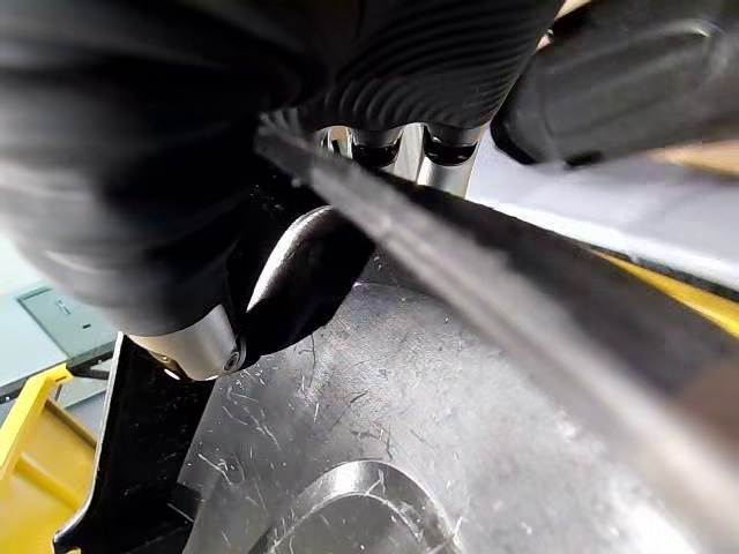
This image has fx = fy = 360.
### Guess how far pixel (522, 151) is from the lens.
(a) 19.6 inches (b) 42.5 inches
a

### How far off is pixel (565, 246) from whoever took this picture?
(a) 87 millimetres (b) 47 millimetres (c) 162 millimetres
a

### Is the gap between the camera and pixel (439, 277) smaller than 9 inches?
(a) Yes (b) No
a

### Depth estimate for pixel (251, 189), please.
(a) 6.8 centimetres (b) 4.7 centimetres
a

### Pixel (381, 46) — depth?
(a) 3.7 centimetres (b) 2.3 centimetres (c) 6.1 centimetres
c

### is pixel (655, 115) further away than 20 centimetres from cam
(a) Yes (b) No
a

